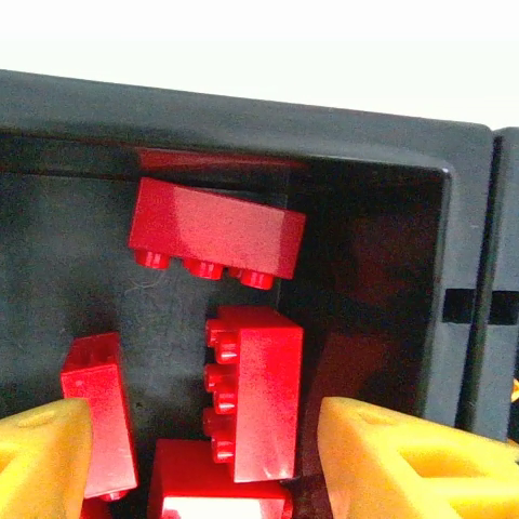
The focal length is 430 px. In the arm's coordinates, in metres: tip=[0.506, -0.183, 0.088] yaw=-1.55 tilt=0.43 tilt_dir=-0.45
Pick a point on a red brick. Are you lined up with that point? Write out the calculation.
Red brick: at (261, 393)
Where the gripper would land: (169, 348)
Offset right in the image ~ 0.023 m
Offset up in the image ~ -0.005 m
Image right, in the arm's axes = (cos(yaw), sin(yaw)) = (cos(-1.55), sin(-1.55)) = (0.021, -1.000)
Image up, in the arm's axes = (-sin(yaw), cos(yaw)) = (1.000, 0.021)
Move = offset right * image right + offset up * image up = 0.023 * (0.021, -1.000) + (-0.005) * (1.000, 0.021) = (-0.005, -0.023) m
New position = tip + move = (0.506, -0.183) + (-0.005, -0.023) = (0.501, -0.206) m
Length of the move = sqrt((-0.005)**2 + (-0.023)**2) = 0.024 m
Lined up (within 0.02 m)? 0.024 >= 0.02, so no
